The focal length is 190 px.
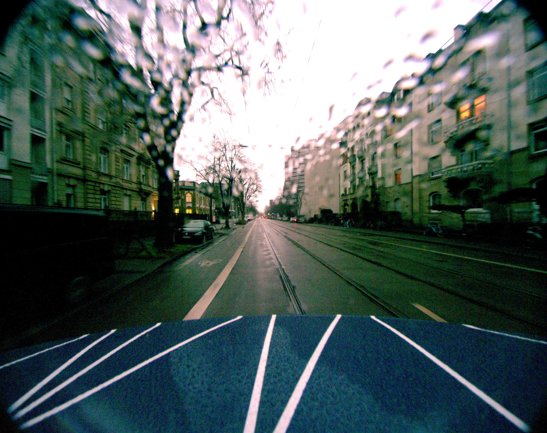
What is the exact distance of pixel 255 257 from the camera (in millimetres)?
7817

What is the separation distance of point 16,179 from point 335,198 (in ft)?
156

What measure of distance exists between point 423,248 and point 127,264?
525 inches

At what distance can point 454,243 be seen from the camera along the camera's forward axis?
10941 millimetres

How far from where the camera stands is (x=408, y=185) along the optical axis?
22.7 metres

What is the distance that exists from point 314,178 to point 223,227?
4763cm

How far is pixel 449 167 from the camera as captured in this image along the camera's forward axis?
57.1ft

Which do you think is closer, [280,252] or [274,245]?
[280,252]

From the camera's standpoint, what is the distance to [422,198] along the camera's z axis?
2076 centimetres

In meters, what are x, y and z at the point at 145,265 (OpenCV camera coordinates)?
(-4.49, 1.63, 6.67)

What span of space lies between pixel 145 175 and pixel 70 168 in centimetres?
1000

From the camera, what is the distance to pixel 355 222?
23.5m

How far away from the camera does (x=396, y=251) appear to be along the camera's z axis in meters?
9.13

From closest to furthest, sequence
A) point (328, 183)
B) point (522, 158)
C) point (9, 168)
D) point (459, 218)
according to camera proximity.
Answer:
1. point (9, 168)
2. point (522, 158)
3. point (459, 218)
4. point (328, 183)

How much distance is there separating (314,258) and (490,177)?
1663cm

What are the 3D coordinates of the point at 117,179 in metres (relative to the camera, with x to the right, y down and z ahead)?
(-15.76, -3.90, 19.32)

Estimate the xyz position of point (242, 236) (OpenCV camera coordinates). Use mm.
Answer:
(-2740, 1543, 16244)

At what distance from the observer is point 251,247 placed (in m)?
10.1

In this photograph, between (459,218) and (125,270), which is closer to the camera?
(125,270)

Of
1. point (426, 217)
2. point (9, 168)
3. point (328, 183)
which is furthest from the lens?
point (328, 183)

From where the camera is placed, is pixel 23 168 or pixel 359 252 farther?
pixel 23 168

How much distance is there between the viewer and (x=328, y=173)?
55174 mm

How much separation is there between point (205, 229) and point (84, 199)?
11.6m
